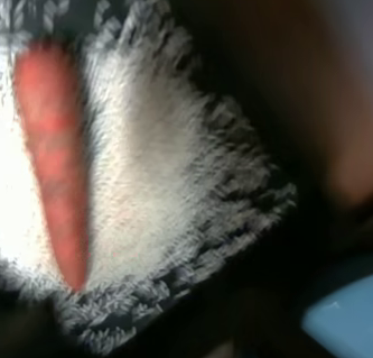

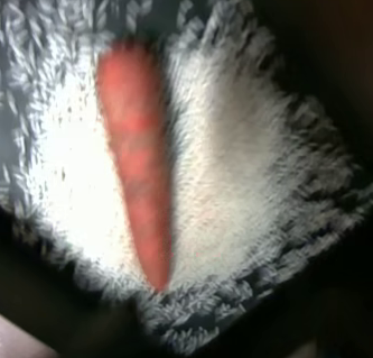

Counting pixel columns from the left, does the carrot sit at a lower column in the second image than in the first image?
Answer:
no
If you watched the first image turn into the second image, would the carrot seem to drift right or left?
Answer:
right
